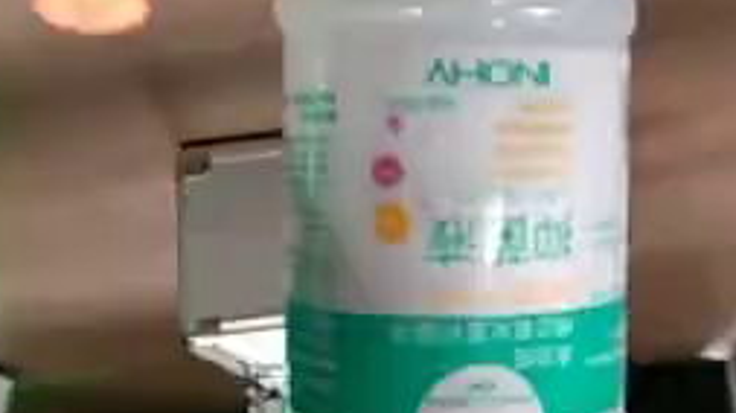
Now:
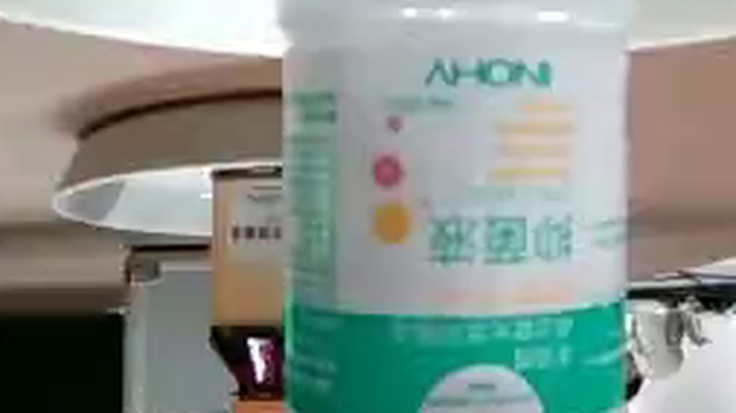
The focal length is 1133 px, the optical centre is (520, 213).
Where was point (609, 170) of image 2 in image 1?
moved
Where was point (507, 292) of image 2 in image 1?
moved
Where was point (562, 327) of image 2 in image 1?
moved
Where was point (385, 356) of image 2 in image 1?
moved
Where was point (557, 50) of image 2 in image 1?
moved
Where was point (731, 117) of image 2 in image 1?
out of view
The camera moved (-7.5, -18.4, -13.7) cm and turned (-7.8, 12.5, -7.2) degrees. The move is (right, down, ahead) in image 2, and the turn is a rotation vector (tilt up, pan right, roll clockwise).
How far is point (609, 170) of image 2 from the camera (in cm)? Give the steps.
In image 1: it moved, so can't triangulate
Depth by eye ~ 14.0 cm
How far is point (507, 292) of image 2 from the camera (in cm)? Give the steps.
In image 1: it moved, so can't triangulate
Depth by eye ~ 13.0 cm
